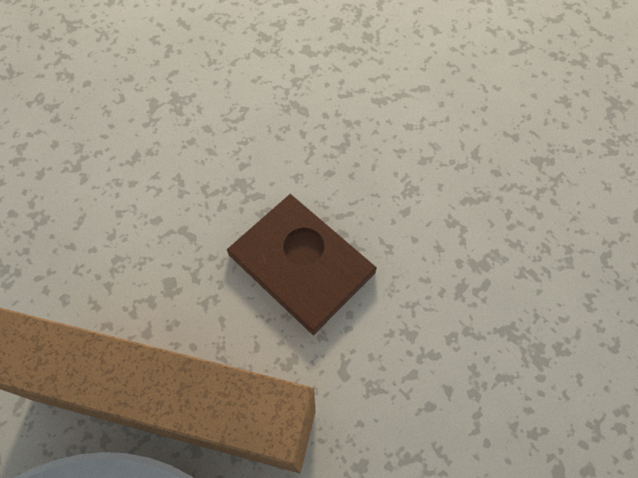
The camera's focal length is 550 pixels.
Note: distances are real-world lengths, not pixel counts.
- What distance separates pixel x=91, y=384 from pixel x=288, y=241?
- 12 cm
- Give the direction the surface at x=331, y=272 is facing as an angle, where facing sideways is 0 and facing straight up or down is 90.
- 90°
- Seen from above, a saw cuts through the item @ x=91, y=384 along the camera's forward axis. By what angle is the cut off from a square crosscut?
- 14°
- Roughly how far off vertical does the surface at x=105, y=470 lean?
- 25°
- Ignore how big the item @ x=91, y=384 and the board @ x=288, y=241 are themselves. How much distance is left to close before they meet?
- 3 cm
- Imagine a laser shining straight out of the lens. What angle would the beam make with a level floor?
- 65°
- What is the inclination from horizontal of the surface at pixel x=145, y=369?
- 0°
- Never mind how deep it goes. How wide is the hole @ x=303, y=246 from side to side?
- 2 cm
